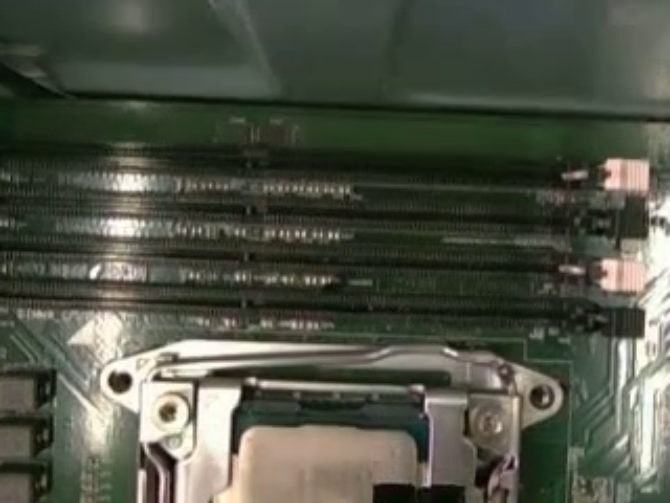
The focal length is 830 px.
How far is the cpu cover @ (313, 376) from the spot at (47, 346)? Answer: 59 mm
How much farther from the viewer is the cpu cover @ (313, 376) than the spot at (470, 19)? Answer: 73 mm
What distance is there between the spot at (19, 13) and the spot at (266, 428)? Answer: 97 mm
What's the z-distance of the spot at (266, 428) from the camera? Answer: 181 mm
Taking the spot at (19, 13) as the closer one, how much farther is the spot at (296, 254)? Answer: 50 mm
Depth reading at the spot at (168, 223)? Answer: 185 mm
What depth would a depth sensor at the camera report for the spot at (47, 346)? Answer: 188 mm
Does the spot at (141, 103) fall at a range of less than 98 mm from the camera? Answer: no
